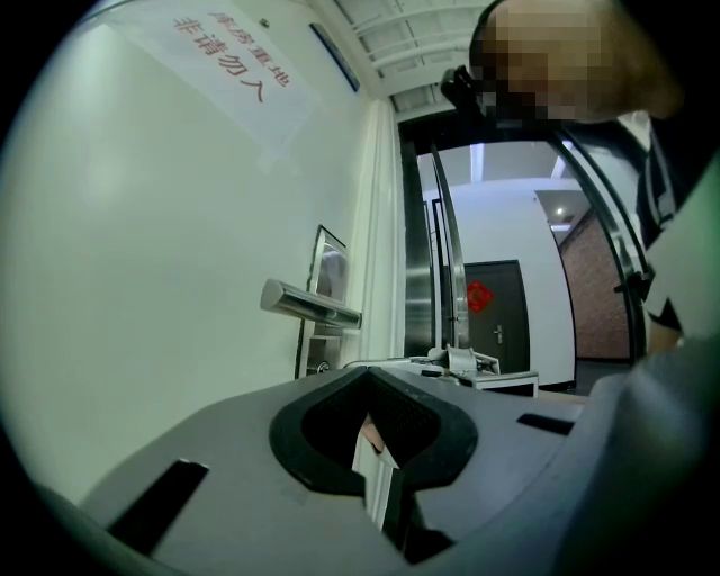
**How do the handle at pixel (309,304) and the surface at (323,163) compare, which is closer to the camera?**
Looks like the handle at pixel (309,304).

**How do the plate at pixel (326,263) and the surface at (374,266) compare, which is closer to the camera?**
Looks like the plate at pixel (326,263).

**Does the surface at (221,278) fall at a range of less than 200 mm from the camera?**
Yes

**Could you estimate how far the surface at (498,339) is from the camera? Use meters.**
Estimated at 2.859 m.

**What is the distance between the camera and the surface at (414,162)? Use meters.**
It's 0.827 m away.

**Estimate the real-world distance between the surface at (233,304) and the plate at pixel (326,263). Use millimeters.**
approx 137 mm

